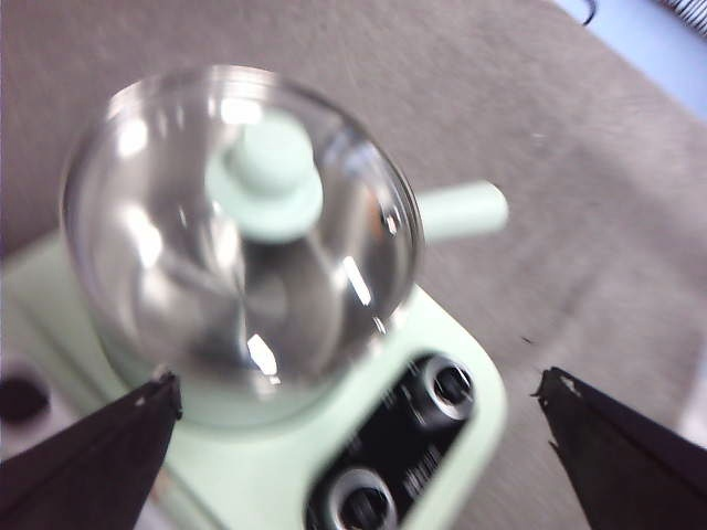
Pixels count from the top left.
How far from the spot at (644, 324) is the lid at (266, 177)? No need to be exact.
42 centimeters.
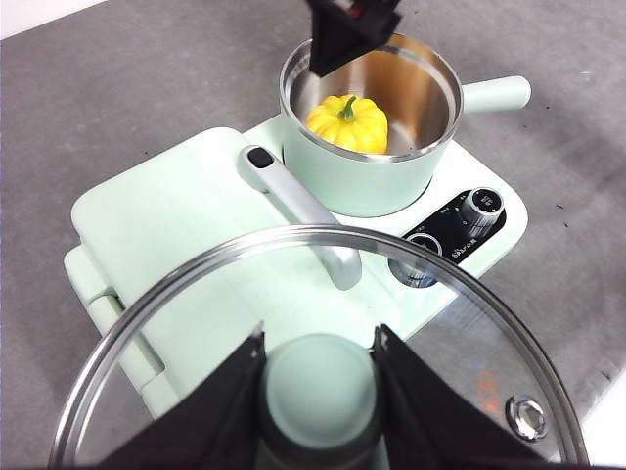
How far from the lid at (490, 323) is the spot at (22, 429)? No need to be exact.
38 centimeters.
